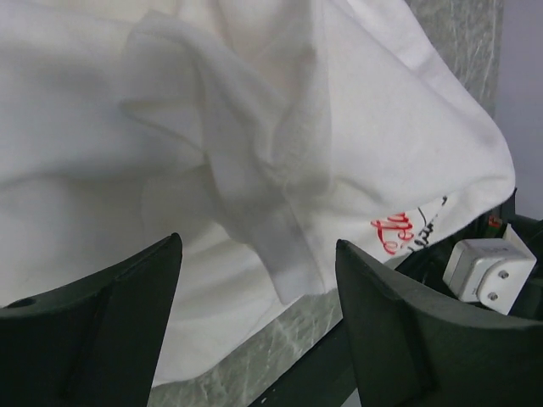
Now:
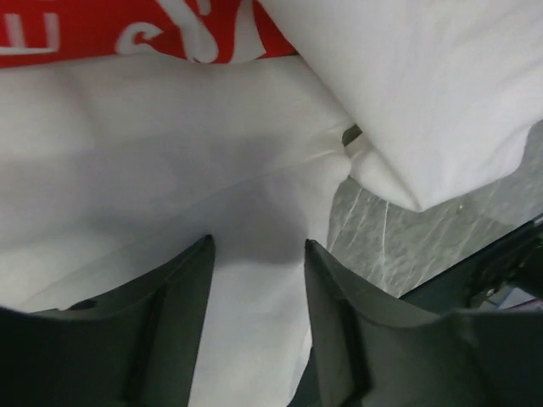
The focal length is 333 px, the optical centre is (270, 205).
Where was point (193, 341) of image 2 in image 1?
on the gripper
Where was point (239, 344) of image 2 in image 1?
out of view
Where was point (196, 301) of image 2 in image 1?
on the gripper
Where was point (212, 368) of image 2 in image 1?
out of view
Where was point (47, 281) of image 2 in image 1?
out of view
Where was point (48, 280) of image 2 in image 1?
out of view
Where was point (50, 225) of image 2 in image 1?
out of view
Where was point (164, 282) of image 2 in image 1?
on the gripper
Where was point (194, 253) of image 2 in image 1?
on the gripper
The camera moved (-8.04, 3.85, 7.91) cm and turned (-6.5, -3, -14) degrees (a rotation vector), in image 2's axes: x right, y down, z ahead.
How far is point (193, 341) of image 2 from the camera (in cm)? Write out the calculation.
Same point in image 1: it moves with the camera, so can't triangulate
Estimated depth ≈ 11.5 cm
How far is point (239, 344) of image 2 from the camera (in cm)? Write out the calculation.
Same point in image 1: out of view, so can't triangulate
Estimated depth ≈ 18.7 cm
